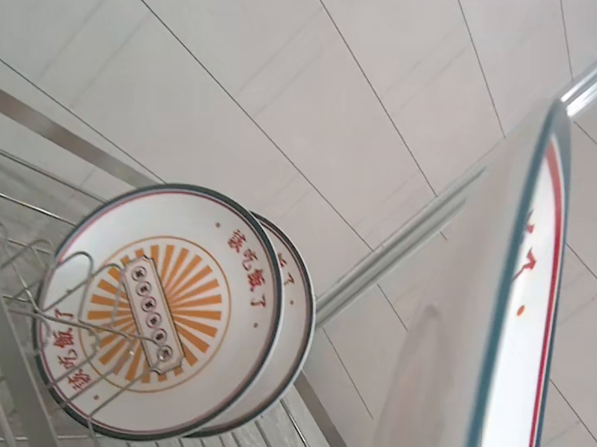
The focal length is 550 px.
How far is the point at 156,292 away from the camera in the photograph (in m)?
0.405

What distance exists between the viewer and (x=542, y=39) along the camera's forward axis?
81.4 cm

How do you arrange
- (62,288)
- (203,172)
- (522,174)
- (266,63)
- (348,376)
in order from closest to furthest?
(522,174), (62,288), (266,63), (203,172), (348,376)

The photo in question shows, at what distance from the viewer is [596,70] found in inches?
34.61

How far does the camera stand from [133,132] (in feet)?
2.091

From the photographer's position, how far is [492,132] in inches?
35.16

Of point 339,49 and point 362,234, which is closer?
point 339,49

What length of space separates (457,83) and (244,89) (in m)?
0.311

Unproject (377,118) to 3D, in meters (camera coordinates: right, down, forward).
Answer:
(0.105, -0.121, 0.773)

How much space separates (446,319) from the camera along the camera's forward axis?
2.95 inches

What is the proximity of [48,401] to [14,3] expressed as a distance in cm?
32.0

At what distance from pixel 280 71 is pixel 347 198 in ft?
0.771

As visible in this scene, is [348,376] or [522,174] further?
[348,376]

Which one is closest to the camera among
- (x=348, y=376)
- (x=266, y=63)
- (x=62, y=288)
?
(x=62, y=288)

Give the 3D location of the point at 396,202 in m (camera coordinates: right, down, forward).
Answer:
(0.157, -0.022, 0.902)

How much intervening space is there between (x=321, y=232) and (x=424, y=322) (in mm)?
789

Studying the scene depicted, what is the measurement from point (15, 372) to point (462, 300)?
212 mm

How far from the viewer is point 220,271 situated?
0.407 meters

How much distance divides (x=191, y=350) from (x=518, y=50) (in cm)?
63.9

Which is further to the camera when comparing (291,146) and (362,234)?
(362,234)

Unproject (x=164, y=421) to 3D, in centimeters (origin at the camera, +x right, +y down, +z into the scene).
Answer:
(-8.8, 12.3, 34.9)

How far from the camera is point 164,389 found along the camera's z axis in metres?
0.367

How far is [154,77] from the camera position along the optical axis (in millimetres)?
611
